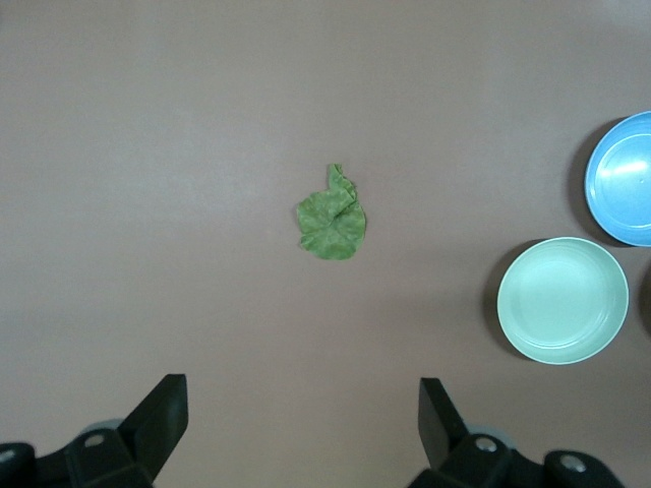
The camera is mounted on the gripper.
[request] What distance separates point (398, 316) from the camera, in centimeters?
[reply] 62.7 centimeters
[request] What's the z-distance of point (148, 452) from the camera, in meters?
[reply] 0.120 meters
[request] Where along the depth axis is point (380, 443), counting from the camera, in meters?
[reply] 0.650 meters
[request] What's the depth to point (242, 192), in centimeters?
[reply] 61.0 centimeters
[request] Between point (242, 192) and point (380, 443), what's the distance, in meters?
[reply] 0.467 meters
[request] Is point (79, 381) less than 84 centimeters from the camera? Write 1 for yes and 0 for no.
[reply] 1
